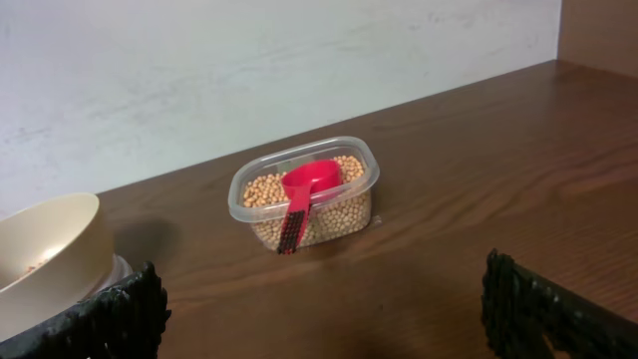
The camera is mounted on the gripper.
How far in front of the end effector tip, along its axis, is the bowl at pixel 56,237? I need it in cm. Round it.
roughly 24 centimeters
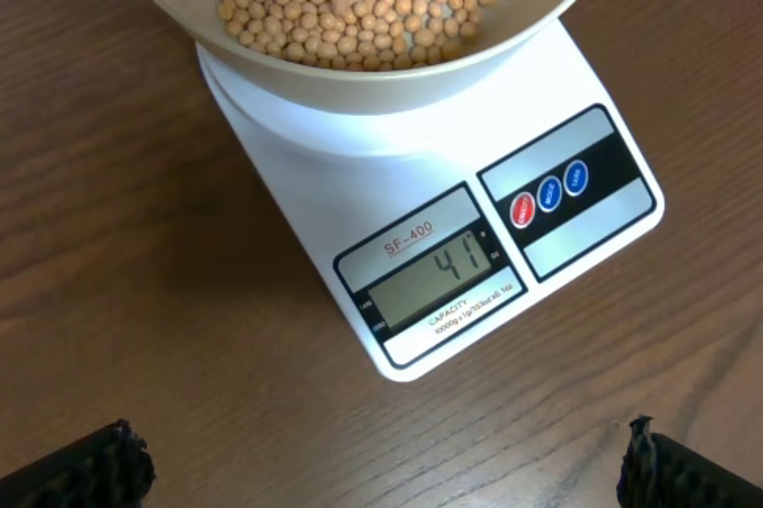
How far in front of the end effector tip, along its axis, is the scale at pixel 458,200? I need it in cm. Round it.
roughly 14 centimeters
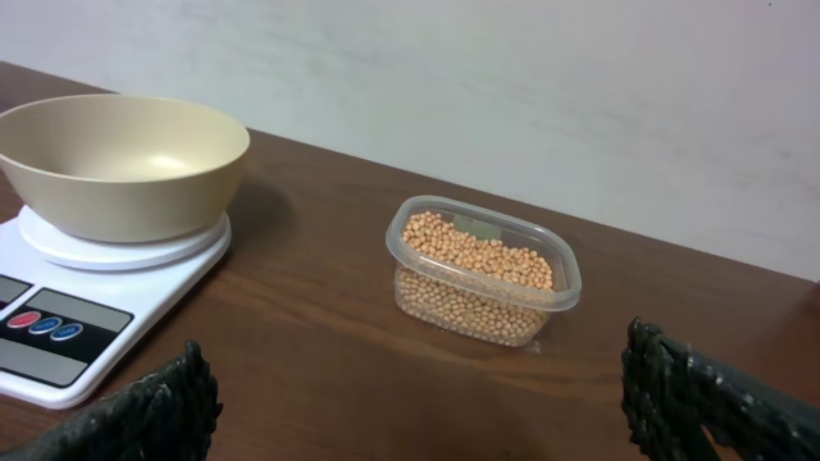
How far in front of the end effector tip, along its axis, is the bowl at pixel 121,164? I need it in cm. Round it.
roughly 29 centimeters
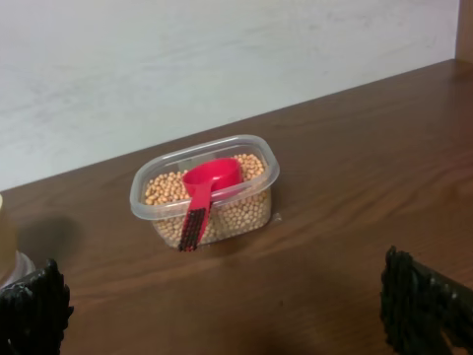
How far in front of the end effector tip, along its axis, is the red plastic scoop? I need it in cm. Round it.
roughly 25 centimeters
